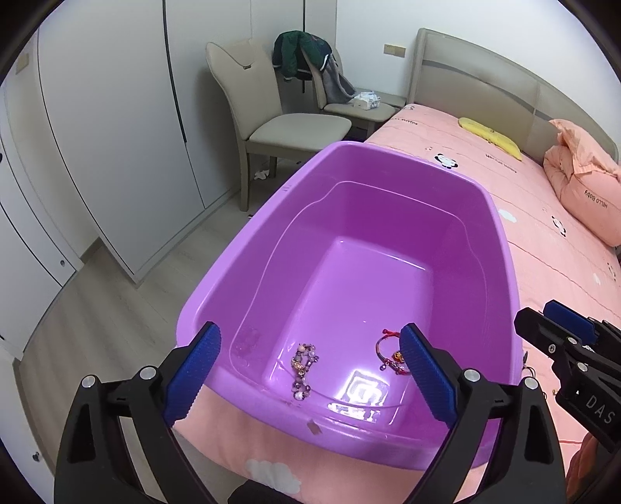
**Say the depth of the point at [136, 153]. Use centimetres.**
Approximately 66 centimetres.

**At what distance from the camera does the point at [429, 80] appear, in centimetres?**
Approximately 113 centimetres.

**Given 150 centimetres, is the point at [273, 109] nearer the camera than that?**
Yes.

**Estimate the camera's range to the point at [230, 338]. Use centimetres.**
Approximately 19 centimetres.

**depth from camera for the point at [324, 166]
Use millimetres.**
Approximately 292 millimetres.

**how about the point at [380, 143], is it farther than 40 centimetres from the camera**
Yes.

